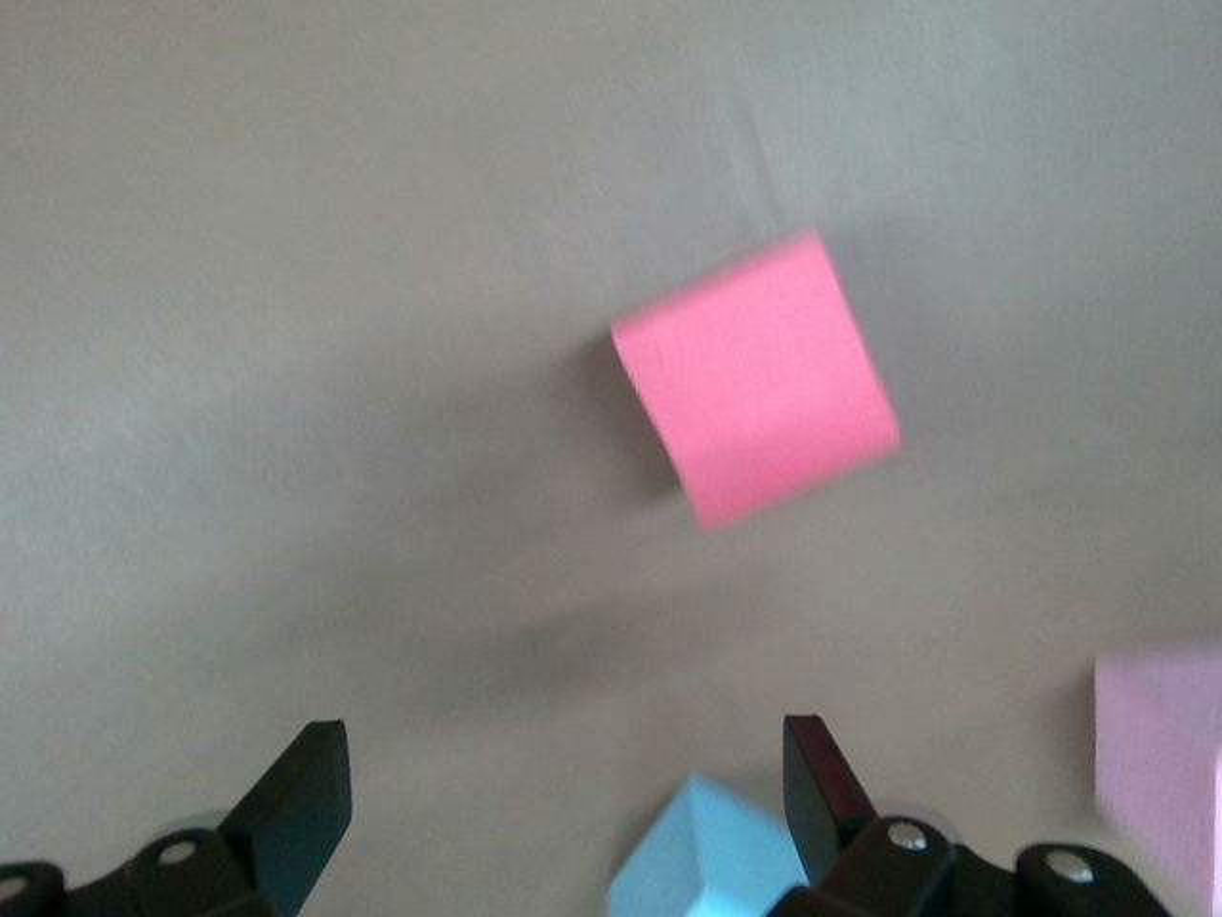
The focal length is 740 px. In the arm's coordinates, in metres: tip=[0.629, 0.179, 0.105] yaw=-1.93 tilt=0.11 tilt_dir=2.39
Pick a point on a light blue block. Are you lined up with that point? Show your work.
Light blue block: pixel (709, 849)
Going straight down, the gripper lands at: (594, 562)
Error right in the image ≈ 0.039 m
Error up in the image ≈ -0.093 m
Image right, in the arm's axes = (cos(yaw), sin(yaw)) = (cos(-1.93), sin(-1.93)) = (-0.352, -0.936)
Image up, in the arm's axes = (-sin(yaw), cos(yaw)) = (0.936, -0.352)
Move = error right · image right + error up · image up = 0.039 · (-0.352, -0.936) + (-0.093) · (0.936, -0.352) = (-0.101, -0.004) m
Goal = tip + move = (0.629, 0.179) + (-0.101, -0.004) = (0.528, 0.175) m
Distance to move = √((-0.101)² + (-0.004)²) = 0.101 m
Lined up (within 0.02 m)? 0.101 ≥ 0.02, so no
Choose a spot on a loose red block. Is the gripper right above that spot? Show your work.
Loose red block: pixel (753, 379)
Going straight down, the gripper lands at: (594, 562)
Error right in the image ≈ 0.047 m
Error up in the image ≈ 0.072 m
Image right, in the arm's axes = (cos(yaw), sin(yaw)) = (cos(-1.93), sin(-1.93)) = (-0.352, -0.936)
Image up, in the arm's axes = (-sin(yaw), cos(yaw)) = (0.936, -0.352)
Move = error right · image right + error up · image up = 0.047 · (-0.352, -0.936) + 0.072 · (0.936, -0.352) = (0.051, -0.069) m
Goal = tip + move = (0.629, 0.179) + (0.051, -0.069) = (0.680, 0.110) m
Distance to move = √(0.051² + (-0.069)²) = 0.086 m
Lined up (within 0.02 m)? 0.086 ≥ 0.02, so no
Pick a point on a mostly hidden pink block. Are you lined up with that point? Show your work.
Mostly hidden pink block: pixel (1161, 763)
Going straight down, the gripper lands at: (594, 562)
Error right in the image ≈ 0.191 m
Error up in the image ≈ -0.061 m
Image right, in the arm's axes = (cos(yaw), sin(yaw)) = (cos(-1.93), sin(-1.93)) = (-0.352, -0.936)
Image up, in the arm's axes = (-sin(yaw), cos(yaw)) = (0.936, -0.352)
Move = error right · image right + error up · image up = 0.191 · (-0.352, -0.936) + (-0.061) · (0.936, -0.352) = (-0.124, -0.157) m
Goal = tip + move = (0.629, 0.179) + (-0.124, -0.157) = (0.505, 0.022) m
Distance to move = √((-0.124)² + (-0.157)²) = 0.200 m
Lined up (within 0.02 m)? 0.200 ≥ 0.02, so no
